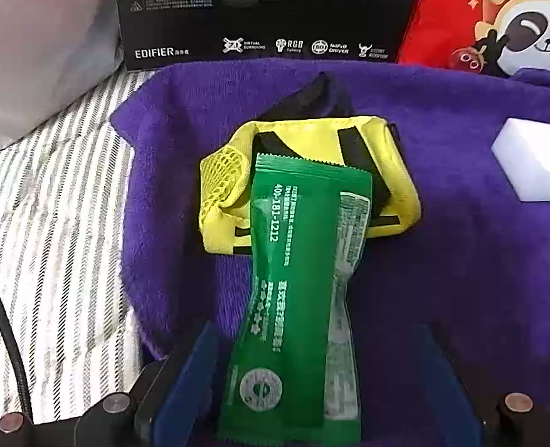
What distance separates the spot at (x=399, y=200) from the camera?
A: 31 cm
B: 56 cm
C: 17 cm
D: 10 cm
C
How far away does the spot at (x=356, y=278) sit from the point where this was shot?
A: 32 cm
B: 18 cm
B
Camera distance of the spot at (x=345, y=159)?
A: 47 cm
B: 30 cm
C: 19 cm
C
